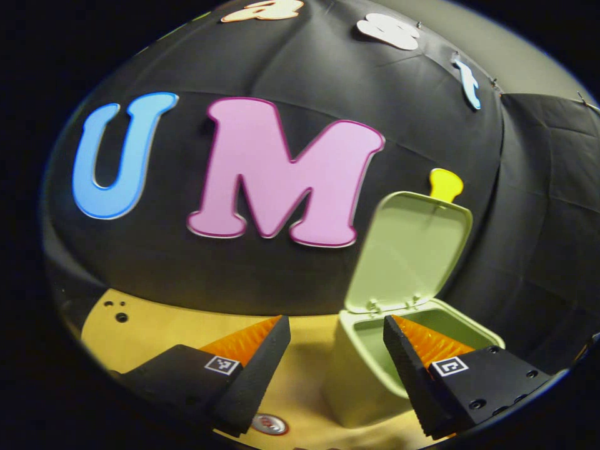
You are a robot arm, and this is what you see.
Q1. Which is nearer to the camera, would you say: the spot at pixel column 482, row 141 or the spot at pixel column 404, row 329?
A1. the spot at pixel column 404, row 329

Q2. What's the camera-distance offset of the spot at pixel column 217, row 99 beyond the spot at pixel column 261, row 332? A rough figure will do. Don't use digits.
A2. one hundred seventy-seven millimetres

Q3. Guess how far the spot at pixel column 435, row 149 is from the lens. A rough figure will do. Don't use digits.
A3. four hundred twenty-one millimetres

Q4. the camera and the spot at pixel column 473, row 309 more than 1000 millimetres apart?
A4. no

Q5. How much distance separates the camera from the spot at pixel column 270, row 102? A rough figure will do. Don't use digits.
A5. three hundred twenty-two millimetres

